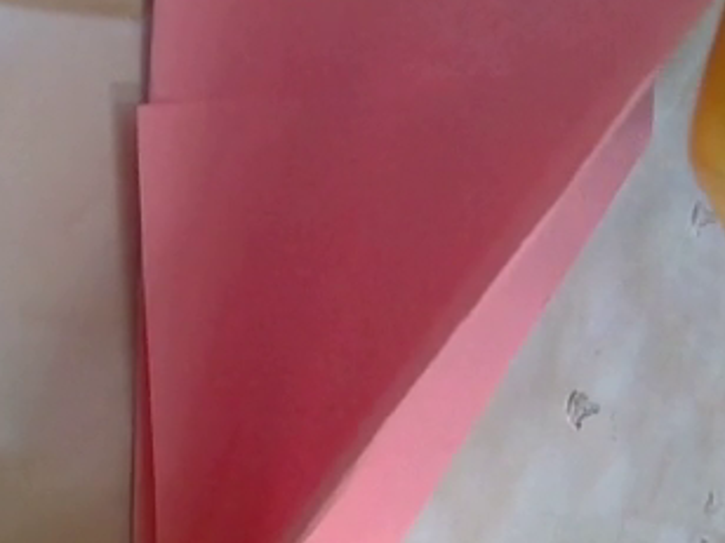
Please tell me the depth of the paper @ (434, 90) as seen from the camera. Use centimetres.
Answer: 8.9
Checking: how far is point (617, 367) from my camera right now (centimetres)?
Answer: 16.4
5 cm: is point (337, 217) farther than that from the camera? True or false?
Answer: True
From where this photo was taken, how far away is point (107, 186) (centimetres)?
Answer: 7.5
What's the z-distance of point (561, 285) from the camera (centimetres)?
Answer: 14.2
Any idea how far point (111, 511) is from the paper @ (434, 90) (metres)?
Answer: 0.049
